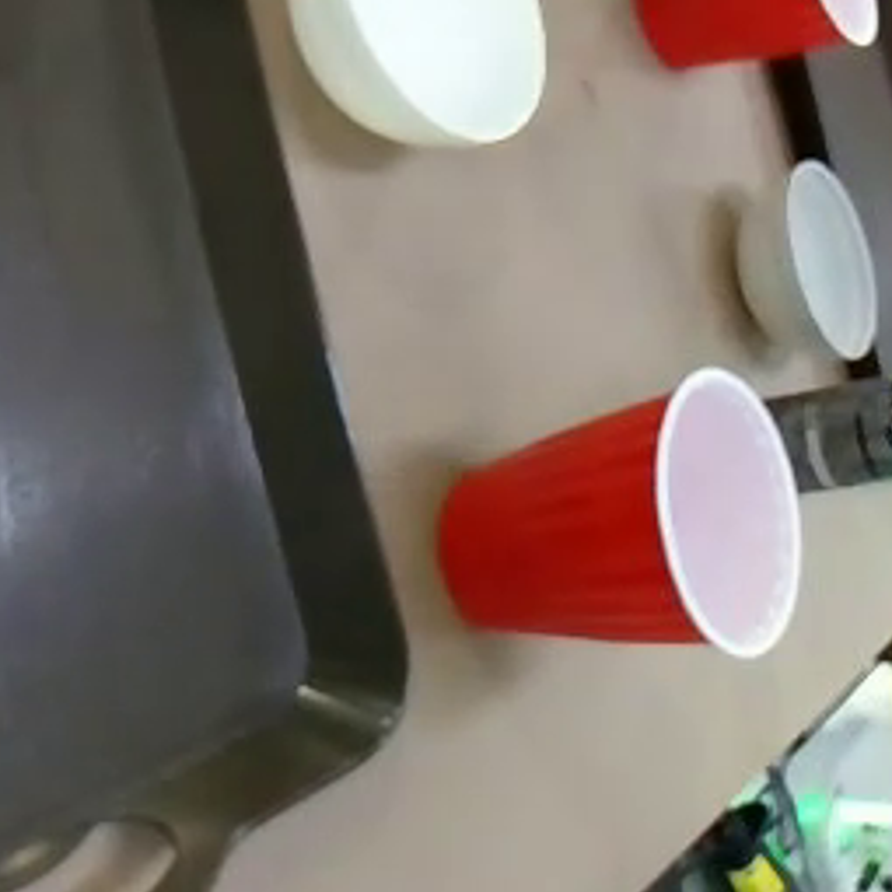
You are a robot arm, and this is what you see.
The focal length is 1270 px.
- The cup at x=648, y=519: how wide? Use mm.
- approx. 77 mm
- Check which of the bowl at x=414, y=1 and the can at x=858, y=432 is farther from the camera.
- the can
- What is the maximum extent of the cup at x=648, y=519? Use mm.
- approx. 125 mm
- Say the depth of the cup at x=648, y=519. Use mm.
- approx. 387 mm
